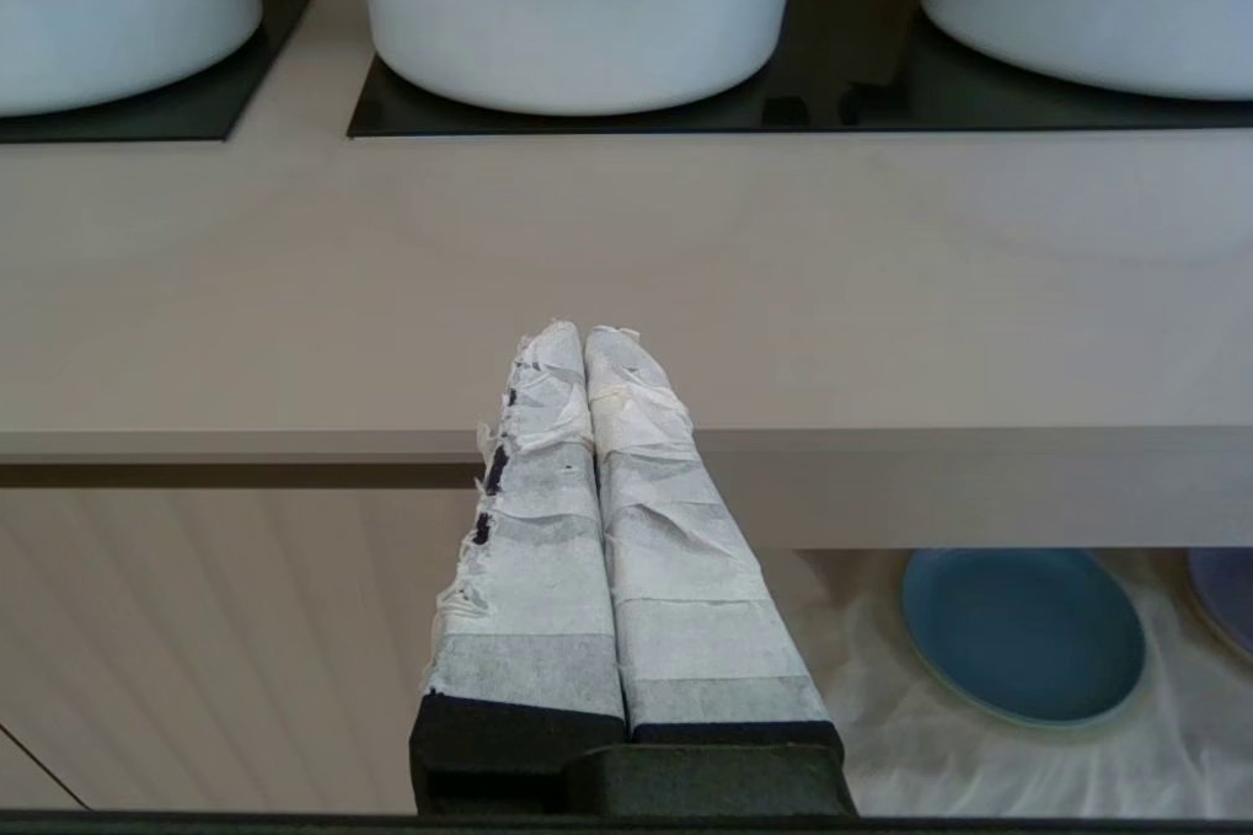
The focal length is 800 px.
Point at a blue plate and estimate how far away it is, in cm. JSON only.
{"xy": [1022, 631], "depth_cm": 71.0}
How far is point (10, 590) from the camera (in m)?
0.398
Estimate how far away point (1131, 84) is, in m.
0.539
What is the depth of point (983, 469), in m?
0.346
